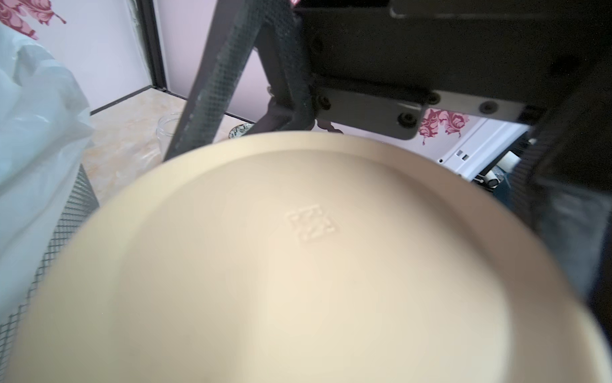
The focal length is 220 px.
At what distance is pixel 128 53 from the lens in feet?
2.047

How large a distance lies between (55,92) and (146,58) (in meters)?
0.773

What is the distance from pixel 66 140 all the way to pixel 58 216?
34 mm

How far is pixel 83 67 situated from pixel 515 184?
0.815m

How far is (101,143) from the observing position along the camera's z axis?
0.451 metres

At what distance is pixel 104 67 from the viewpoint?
57.3 centimetres

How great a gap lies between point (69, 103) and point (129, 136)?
1.541ft

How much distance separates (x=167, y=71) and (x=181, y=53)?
0.293 feet

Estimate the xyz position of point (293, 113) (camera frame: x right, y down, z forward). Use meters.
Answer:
(-0.006, -0.033, 0.100)

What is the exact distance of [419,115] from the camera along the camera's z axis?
3.48 inches

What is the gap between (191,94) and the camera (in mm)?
73

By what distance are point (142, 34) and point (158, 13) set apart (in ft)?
0.245

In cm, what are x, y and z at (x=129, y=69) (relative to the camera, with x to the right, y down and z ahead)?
(-52.4, -33.7, 64.0)

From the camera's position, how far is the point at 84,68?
1.745 ft

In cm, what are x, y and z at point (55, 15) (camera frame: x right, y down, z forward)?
(-53.2, -34.9, 45.3)

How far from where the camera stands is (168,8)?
0.602m

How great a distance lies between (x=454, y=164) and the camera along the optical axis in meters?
0.369

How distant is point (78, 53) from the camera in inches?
20.15
